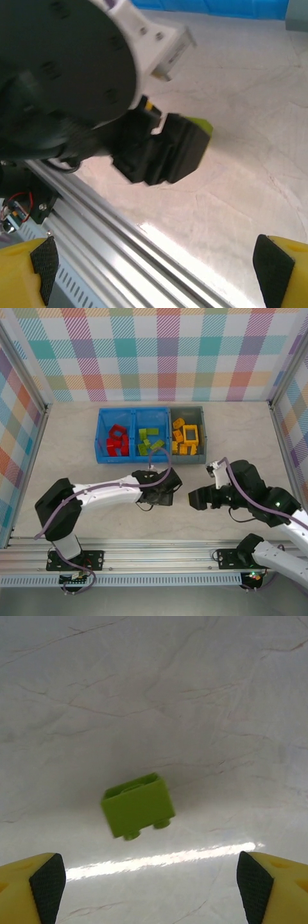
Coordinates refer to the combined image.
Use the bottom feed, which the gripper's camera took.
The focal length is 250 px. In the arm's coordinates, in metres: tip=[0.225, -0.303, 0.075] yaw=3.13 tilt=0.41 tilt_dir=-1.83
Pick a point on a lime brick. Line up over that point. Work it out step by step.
Lime brick: pixel (137, 805)
Where the gripper would land: (143, 839)
Gap right in the image ≈ -0.003 m
Gap up in the image ≈ 0.018 m
Image right, in the arm's axes = (cos(yaw), sin(yaw)) = (cos(3.13), sin(3.13)) = (-1.000, 0.012)
Image up, in the arm's axes = (-sin(yaw), cos(yaw)) = (-0.012, -1.000)
Move = gap right · image right + gap up · image up = -0.003 · (-1.000, 0.012) + 0.018 · (-0.012, -1.000) = (0.003, -0.018) m
Target = tip + move = (0.225, -0.303) + (0.003, -0.018) = (0.228, -0.321) m
Distance to move = √(0.003² + (-0.018)²) = 0.018 m
Lined up before moving (within 0.02 m)? 0.018 < 0.02, so yes
